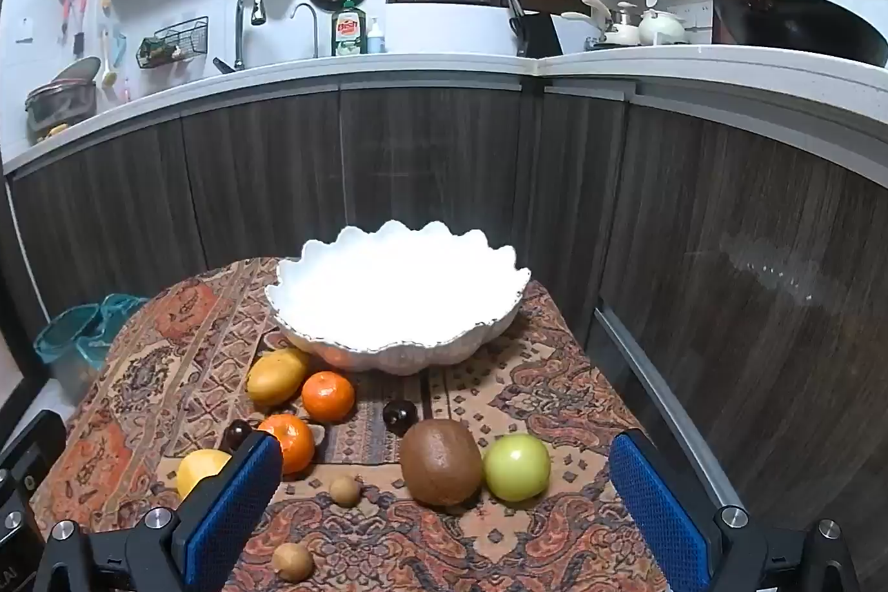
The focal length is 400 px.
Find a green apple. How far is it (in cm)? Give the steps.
Position in the image: (517, 466)
Opposite edges: (483, 474), (551, 460)
Size in the image = √((551 − 483)² + (474 − 460)²) = 69 px
Real size ≈ 4.6 cm
Depth = focal length × real size ÷ size in the image = 400 × 4.6 ÷ 69 = 26.7 cm
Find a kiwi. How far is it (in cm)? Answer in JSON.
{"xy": [441, 463], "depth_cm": 24.2}
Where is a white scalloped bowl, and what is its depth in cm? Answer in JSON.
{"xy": [398, 292], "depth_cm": 49.7}
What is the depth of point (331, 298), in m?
0.48
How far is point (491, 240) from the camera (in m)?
0.96
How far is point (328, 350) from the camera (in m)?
0.32
